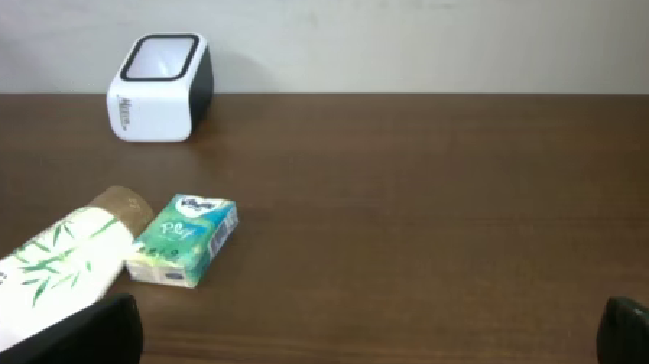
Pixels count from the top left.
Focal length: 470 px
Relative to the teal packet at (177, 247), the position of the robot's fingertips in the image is lower.
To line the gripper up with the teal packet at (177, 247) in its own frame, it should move 13 cm left and 13 cm down.
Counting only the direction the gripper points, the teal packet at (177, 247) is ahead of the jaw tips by 19 cm.
